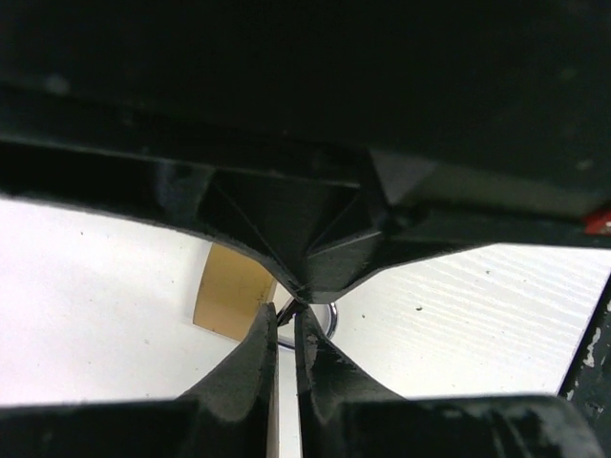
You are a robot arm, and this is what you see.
Check whether the spot at column 467, row 330 lies at a greater depth than the spot at column 606, row 123.
(A) No
(B) Yes
B
Quick one: depth of the spot at column 201, row 350?
(A) 146.5 centimetres
(B) 68.8 centimetres
(C) 32.3 centimetres
C
Compute the norm of the vector from the spot at column 263, row 412 to the spot at column 201, row 350.
(A) 29.7 centimetres
(B) 46.1 centimetres
(C) 19.1 centimetres
(D) 71.6 centimetres
A
How far from the camera would you say the spot at column 598, row 180 is?
(A) 4.5 centimetres
(B) 2.1 centimetres
A
Could you estimate how far the spot at column 263, row 412 is from the camera?
(A) 4.6 centimetres
(B) 2.1 centimetres
A
Measure how far the spot at column 400, row 287 and the spot at column 467, row 330 are from each other.
(A) 2.5 centimetres
(B) 1.2 centimetres
(C) 0.6 centimetres
(D) 5.1 centimetres
D
Judging by depth only, is the spot at column 471, row 178 nearer to the viewer than the spot at column 400, row 287?
(A) No
(B) Yes
B
